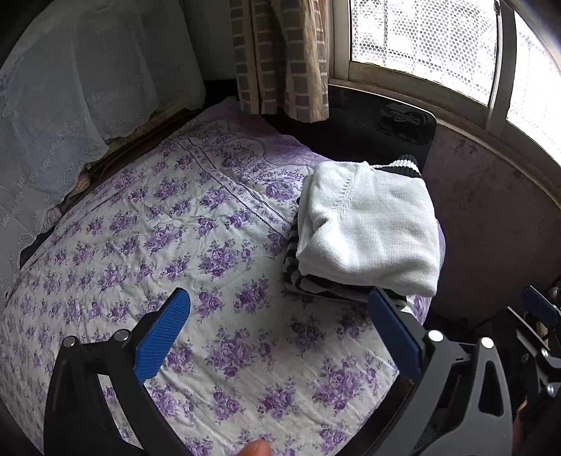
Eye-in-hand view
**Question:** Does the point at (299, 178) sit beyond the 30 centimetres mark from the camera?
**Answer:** yes

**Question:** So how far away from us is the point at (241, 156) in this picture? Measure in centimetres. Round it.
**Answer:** 57 centimetres

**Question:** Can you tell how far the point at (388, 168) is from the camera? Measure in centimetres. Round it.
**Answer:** 31 centimetres

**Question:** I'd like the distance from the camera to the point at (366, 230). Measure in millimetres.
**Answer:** 232 millimetres

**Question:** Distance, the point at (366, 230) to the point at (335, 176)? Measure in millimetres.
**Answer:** 105 millimetres

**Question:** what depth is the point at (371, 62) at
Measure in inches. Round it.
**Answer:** 19 inches

